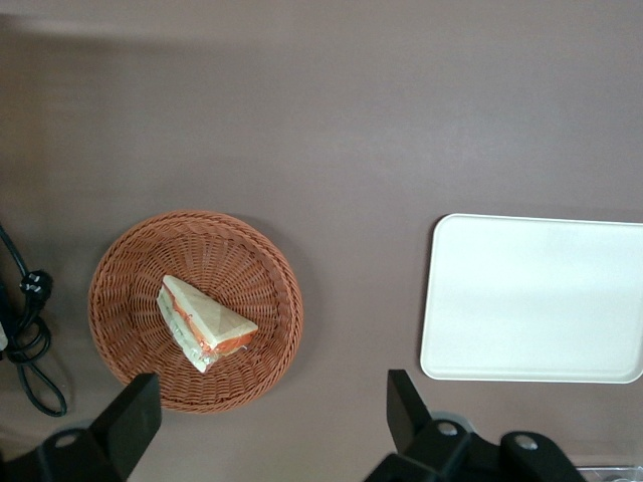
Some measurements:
Give an estimate of the overall length of the sandwich.
Options: 46 mm | 215 mm | 77 mm | 129 mm
Answer: 129 mm
Please work out how wide the sandwich is.
Options: 79 mm | 132 mm
Answer: 79 mm
Length of the straight line joining the sandwich at (203, 321) and the cream-beige tray at (531, 296)?
Options: 1408 mm | 495 mm | 293 mm | 834 mm
Answer: 495 mm
